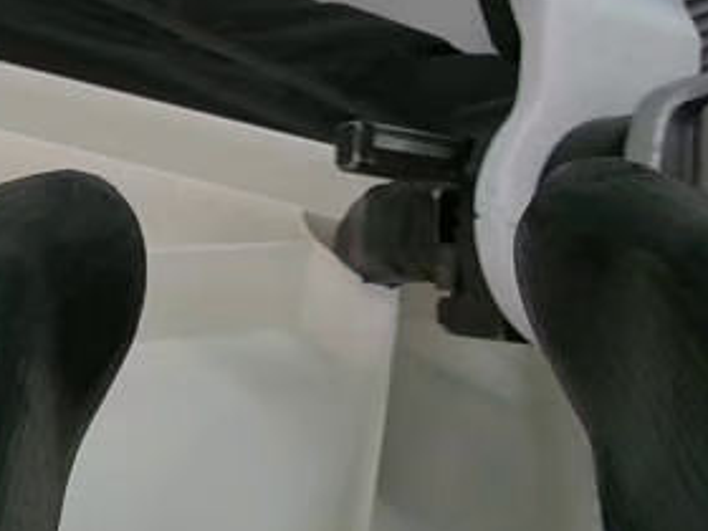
camera-to-point at <623, 175> distance (centimetres): 9.5
depth to the point at <466, 274> (centimetres): 25.9
distance from the point at <251, 388> to the point at <59, 231> (centimetres): 20.5
distant one of the point at <251, 388>, the point at <92, 208>: point at <251, 388>
est. distance the point at <623, 175> to the point at <92, 208> (centimetres): 4.8
the point at <221, 64>/the point at <82, 319> farther from lens: point at <221, 64>
